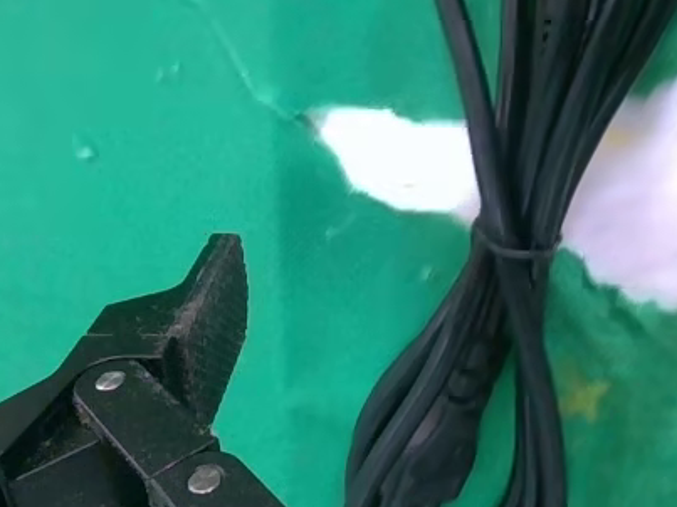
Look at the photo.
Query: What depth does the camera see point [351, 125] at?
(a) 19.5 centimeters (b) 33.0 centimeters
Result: (a)
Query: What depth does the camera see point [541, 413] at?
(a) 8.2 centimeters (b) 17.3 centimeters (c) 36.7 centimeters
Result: (b)
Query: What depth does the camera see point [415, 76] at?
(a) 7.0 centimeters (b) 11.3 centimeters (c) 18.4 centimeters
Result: (c)
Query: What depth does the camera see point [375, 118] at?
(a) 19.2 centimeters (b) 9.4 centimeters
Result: (a)
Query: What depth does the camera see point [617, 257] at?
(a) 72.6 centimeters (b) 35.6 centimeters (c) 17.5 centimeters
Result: (c)
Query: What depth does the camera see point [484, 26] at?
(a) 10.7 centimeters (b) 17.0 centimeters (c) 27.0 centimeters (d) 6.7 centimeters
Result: (b)
